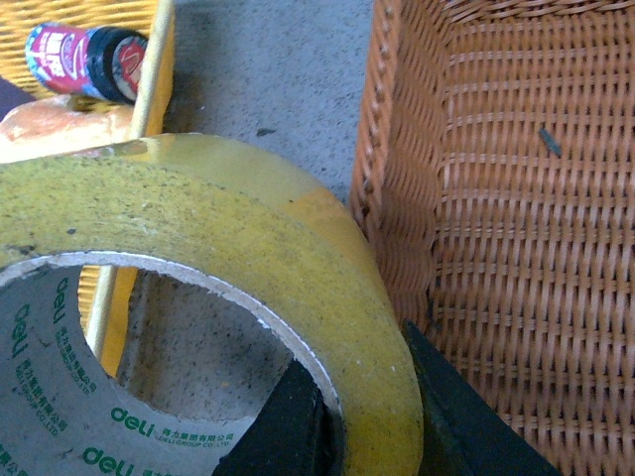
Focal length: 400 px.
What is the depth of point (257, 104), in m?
0.274
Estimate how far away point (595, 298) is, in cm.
17.7
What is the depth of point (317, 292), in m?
0.066
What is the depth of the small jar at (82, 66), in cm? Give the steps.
Physical size ≈ 4.2 cm
Endpoints: (78, 93), (88, 30)
Apparent size = √((88 - 78)² + (93 - 30)²) = 64 px
Distance from the camera = focal length · physical size / apparent size = 400 · 4.2 / 64 = 26.2 cm
